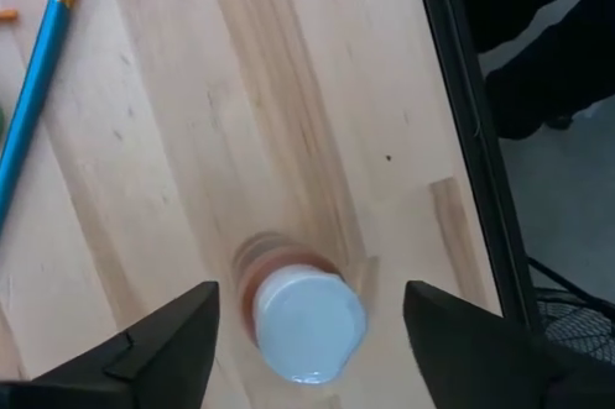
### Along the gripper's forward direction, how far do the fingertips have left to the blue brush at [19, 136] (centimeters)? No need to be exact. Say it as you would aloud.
eight centimetres

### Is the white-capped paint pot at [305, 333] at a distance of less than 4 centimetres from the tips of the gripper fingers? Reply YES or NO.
YES

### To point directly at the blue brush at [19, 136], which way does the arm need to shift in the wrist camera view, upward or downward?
up

